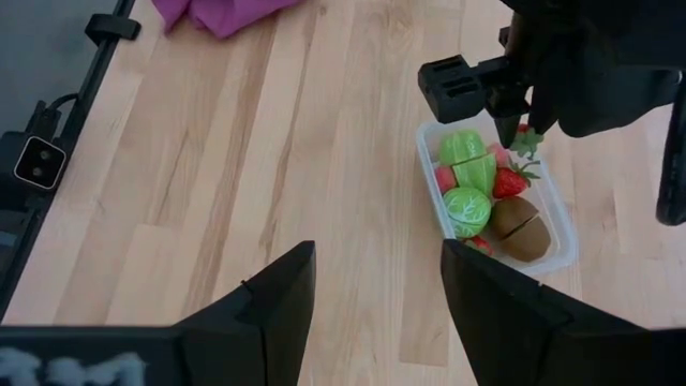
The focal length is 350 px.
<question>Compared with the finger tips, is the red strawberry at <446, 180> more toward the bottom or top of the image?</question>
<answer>top</answer>
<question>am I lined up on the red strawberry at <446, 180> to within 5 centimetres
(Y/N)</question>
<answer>N</answer>
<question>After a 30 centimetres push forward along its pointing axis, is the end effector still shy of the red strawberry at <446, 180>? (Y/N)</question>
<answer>N</answer>
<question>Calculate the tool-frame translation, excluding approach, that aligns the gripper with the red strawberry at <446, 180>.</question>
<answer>right by 9.5 centimetres / down by 5.6 centimetres</answer>
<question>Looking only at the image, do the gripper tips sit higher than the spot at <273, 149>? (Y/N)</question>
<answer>N</answer>
